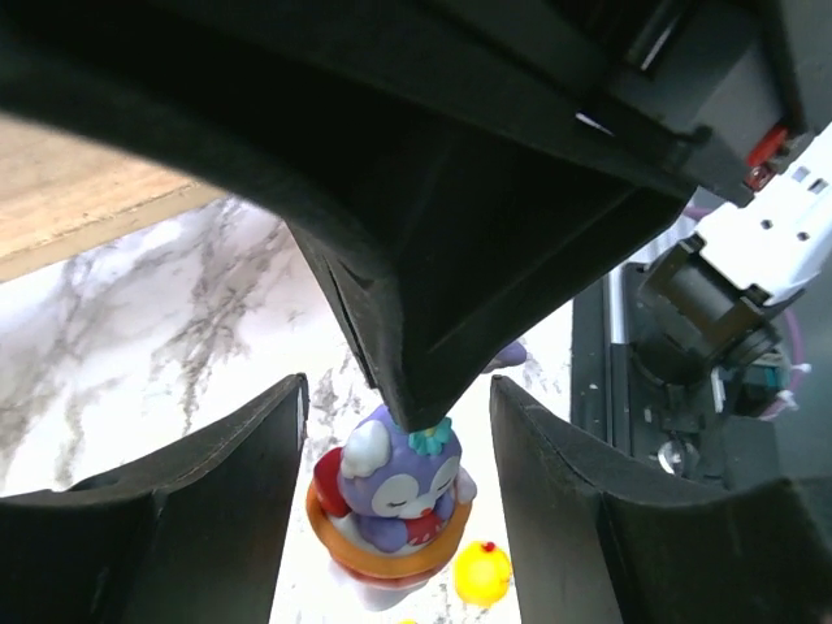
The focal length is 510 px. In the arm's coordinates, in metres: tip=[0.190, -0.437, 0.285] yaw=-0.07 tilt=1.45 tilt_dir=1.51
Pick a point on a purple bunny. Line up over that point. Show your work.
Purple bunny: at (397, 475)
Going straight down, the gripper lands at: (426, 540)
Offset right in the picture ≈ 0.000 m
Offset up in the picture ≈ -0.028 m, after correcting for the viewing angle (in raw pixels, the point is above the landing spot)
Picture right, in the arm's axes = (cos(yaw), sin(yaw)) = (cos(-0.07), sin(-0.07)) = (0.998, -0.070)
Picture up, in the arm's axes = (-sin(yaw), cos(yaw)) = (0.070, 0.998)
Move = offset right × picture right + offset up × picture up = 0.000 × (0.998, -0.070) + (-0.028) × (0.070, 0.998) = (-0.002, -0.028) m
Goal = tip + move = (0.190, -0.437) + (-0.002, -0.028) = (0.188, -0.465) m
Length of the move = √((-0.002)² + (-0.028)²) = 0.028 m
Lined up already (within 0.02 m)? 0.028 ≥ 0.02, so no
